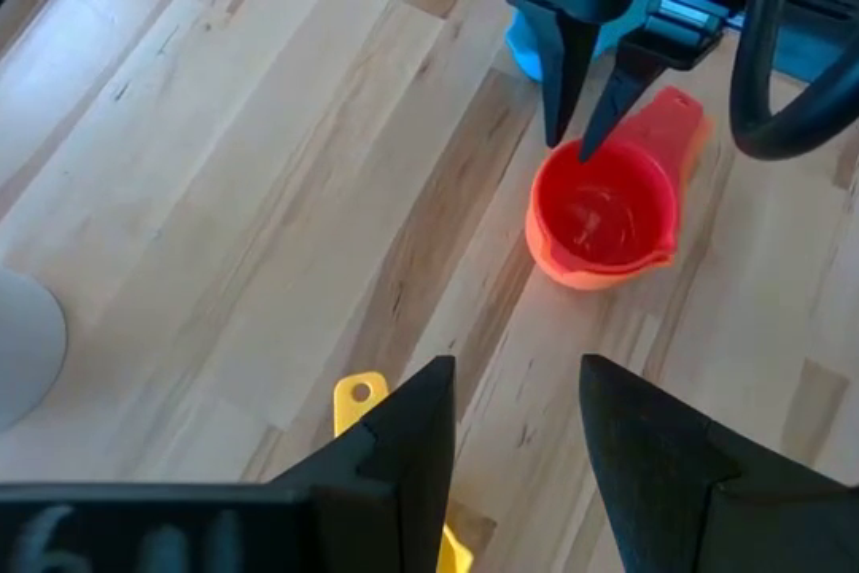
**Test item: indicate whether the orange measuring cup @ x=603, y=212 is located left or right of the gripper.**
Right.

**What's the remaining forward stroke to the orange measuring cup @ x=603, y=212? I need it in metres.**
0.231 m.

